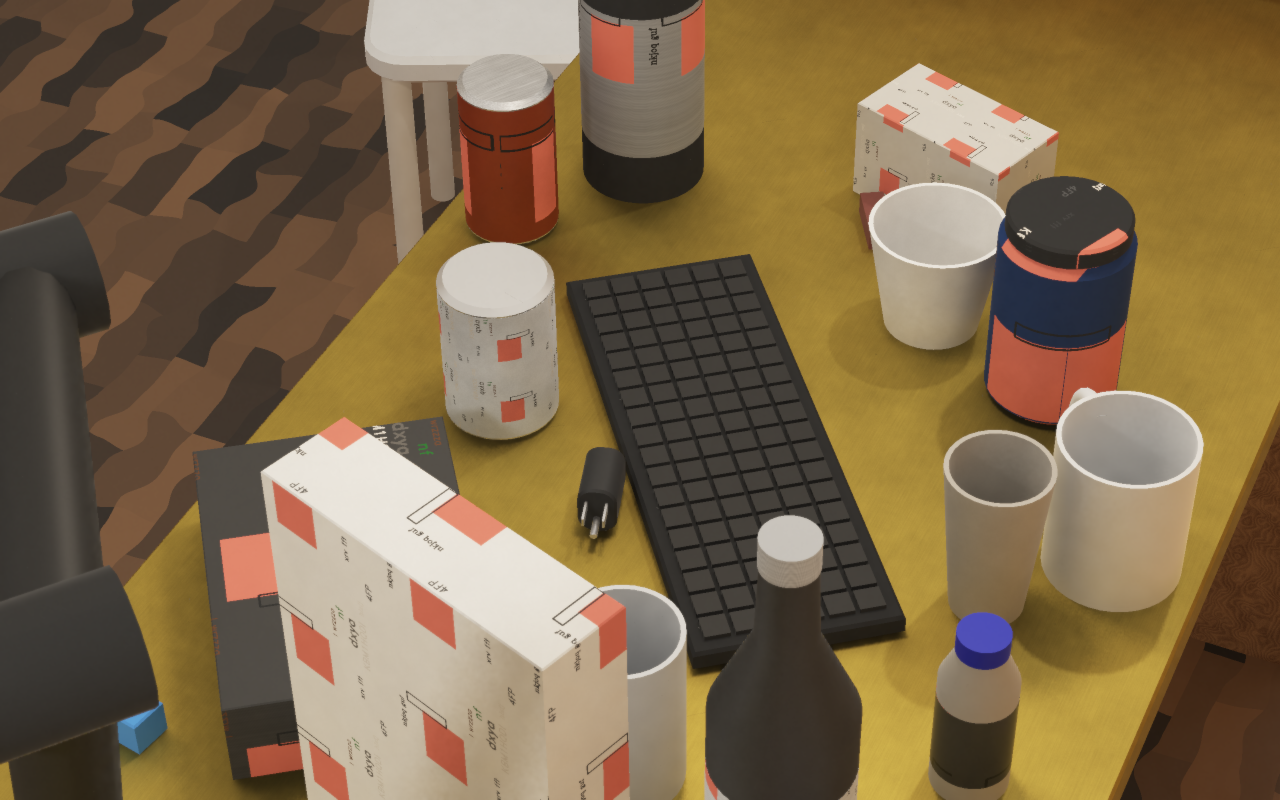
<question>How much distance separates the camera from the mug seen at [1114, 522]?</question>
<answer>About 1.53 m</answer>
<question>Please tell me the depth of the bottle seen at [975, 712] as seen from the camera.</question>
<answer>About 1.42 m</answer>
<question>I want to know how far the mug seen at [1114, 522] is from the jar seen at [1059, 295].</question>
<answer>About 0.17 m</answer>
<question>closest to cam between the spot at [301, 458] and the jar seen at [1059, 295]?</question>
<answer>The spot at [301, 458]</answer>
